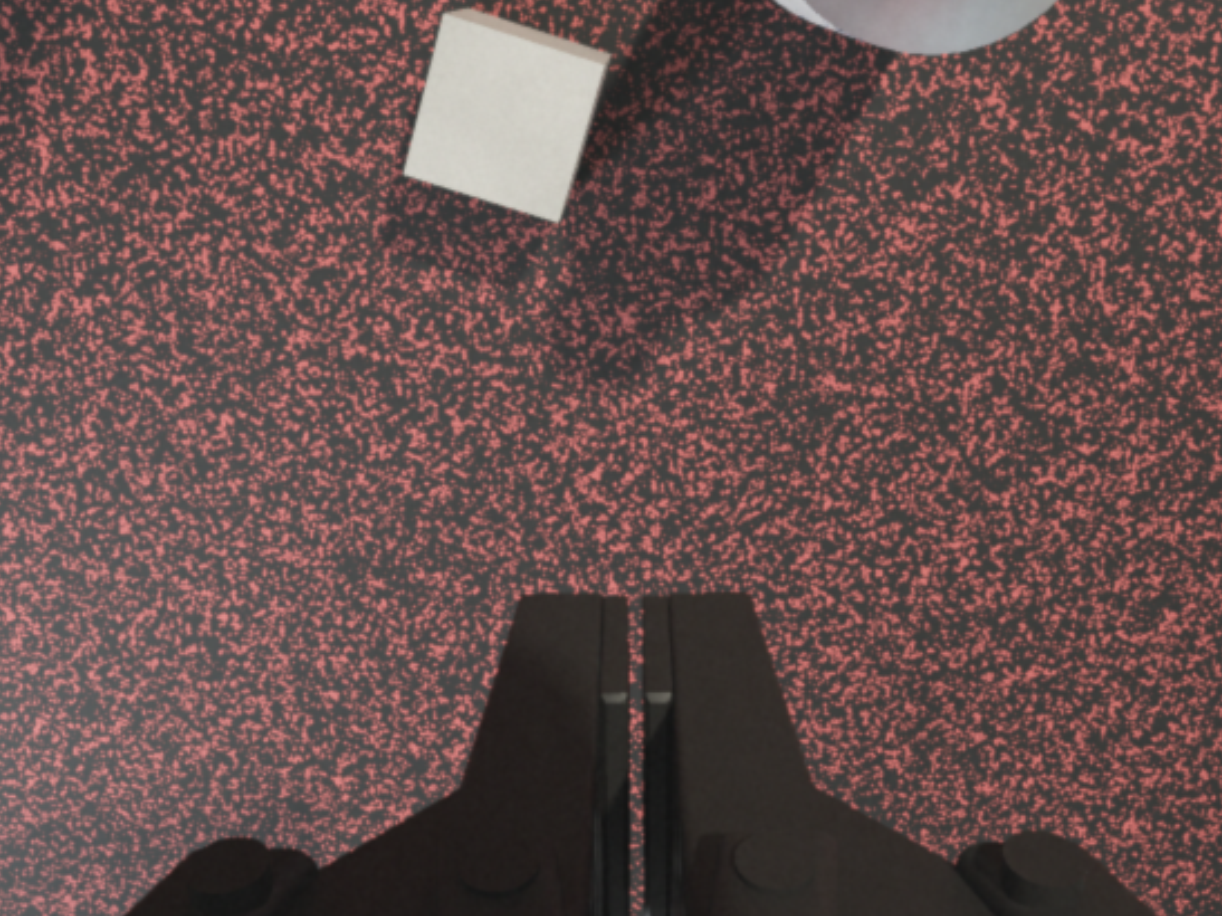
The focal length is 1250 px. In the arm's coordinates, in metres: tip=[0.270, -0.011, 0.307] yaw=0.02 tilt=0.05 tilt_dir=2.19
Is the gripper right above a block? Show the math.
Block: pixel (506, 112)
Where the gripper would land: (656, 193)
Error right in the picture ≈ -0.037 m
Error up in the picture ≈ 0.027 m
Picture right, in the arm's axes = (cos(yaw), sin(yaw)) = (cos(0.02), sin(0.02)) = (1.000, 0.020)
Picture up, in the arm's axes = (-sin(yaw), cos(yaw)) = (-0.020, 1.000)
Move = error right × picture right + error up × picture up = -0.037 × (1.000, 0.020) + 0.027 × (-0.020, 1.000) = (-0.038, 0.026) m
New position = tip + move = (0.270, -0.011) + (-0.038, 0.026) = (0.232, 0.015) m
Length of the move = √((-0.038)² + 0.026²) = 0.046 m
Lined up (within 0.02 m)? 0.046 ≥ 0.02, so no
